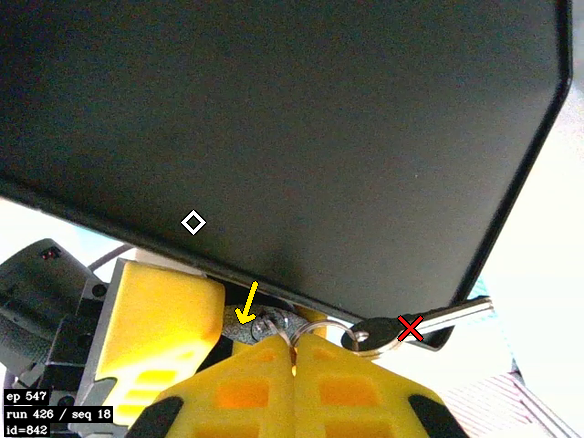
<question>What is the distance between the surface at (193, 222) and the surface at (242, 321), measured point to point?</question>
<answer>I'd say 3.5 centimetres.</answer>
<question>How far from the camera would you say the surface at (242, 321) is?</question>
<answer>That's 10.8 centimetres.</answer>
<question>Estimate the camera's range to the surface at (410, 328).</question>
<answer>Somewhere near 9.7 centimetres.</answer>
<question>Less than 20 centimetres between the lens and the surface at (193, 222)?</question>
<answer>Yes.</answer>
